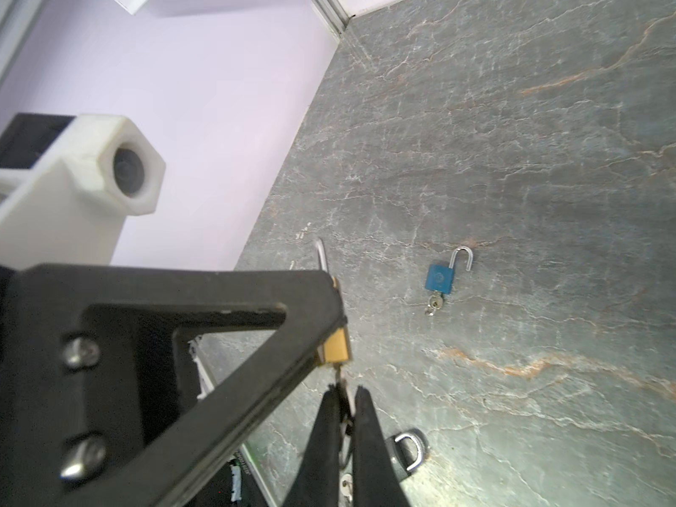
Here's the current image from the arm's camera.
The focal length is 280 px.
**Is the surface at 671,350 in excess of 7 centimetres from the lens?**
yes

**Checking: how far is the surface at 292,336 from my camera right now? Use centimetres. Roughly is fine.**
8 centimetres

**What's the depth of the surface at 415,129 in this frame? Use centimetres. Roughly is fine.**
38 centimetres

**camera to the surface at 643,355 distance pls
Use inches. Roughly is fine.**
7 inches

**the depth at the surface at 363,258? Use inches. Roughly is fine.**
15 inches

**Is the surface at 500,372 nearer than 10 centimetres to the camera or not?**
no

